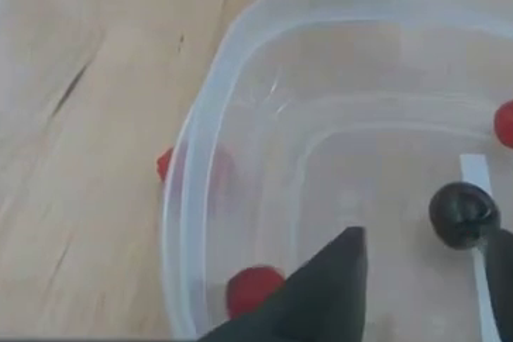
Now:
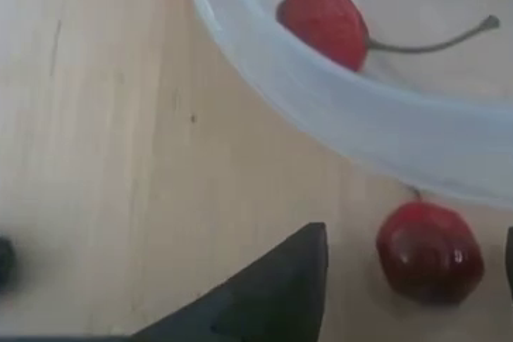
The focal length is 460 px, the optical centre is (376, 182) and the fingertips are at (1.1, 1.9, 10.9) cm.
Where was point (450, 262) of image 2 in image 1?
out of view
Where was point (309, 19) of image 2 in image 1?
[246, 298]
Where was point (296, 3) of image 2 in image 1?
[239, 284]
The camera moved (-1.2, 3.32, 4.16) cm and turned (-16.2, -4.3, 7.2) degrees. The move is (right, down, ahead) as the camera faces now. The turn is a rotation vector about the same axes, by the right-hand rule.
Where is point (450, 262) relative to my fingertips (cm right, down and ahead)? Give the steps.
Match in image 1: out of view, so can't triangulate
Estimated depth ≈ 10.4 cm
Right of the camera = (x - centre x) × depth / focal length = (450 - 376) × 10.4 / 460 = 1.7 cm
Down from the camera = (y - centre y) × depth / focal length = (262 - 182) × 10.4 / 460 = 1.8 cm
Offset = (right, down, depth) - fingertips = (1.7, 1.8, 10.4) - (1.1, 1.9, 10.9) = (0.6, -0.1, -0.5) cm
Would the fingertips close on that exact spot? yes
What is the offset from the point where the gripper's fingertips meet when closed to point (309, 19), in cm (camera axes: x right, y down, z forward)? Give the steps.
Match in image 1: (246, 298)
Lens distortion: small
Without the rotation = (246, 298) rotated by (16.2, 4.3, -7.2) degrees = (293, 177)
Parallax in y = 177 - 19 = 158 px
Pixels from centre = 177 - 182 = -5 px
Depth = (focal length × move down - pixels from centre × move ahead) / parallax = (460 × 3.32 - (-5) × 4.16) / 158 = (1527.2 - (-20.8)) / 158 = 1548 / 158 = 9.8 cm
Right of the camera = (x - centre x) × depth / focal length = (309 - 376) × 9.8 / 460 = -1.4 cm
Down from the camera = (y - centre y) × depth / focal length = (19 - 182) × 9.8 / 460 = -3.5 cm
Offset = (right, down, depth) - fingertips = (-1.4, -3.5, 9.8) - (1.1, 1.9, 10.9) = (-2.5, -5.4, -1.1) cm
Would the fingertips close on that exact spot? no
